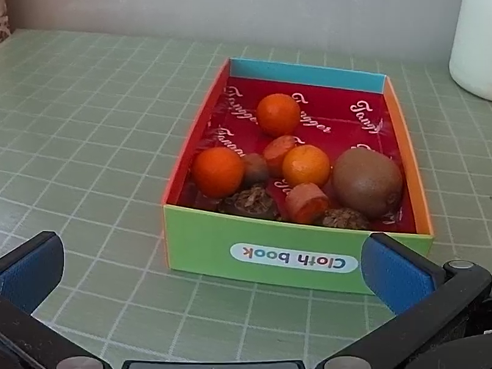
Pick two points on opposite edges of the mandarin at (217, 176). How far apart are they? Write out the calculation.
Physical size ~ 3.8 cm
Edge pixels: (217, 146), (217, 198)
Size in pixels = 198 - 146 = 52 px
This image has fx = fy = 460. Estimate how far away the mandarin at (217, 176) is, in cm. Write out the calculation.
Distance = focal length * physical size / size in pixels = 460 * 3.8 / 52 = 33.6 cm
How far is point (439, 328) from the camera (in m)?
0.069
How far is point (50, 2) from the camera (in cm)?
73.9
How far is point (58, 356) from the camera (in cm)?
6.3
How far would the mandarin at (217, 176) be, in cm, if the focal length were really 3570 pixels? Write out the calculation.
Distance = focal length * physical size / size in pixels = 3570 * 3.8 / 52 = 260.9 cm
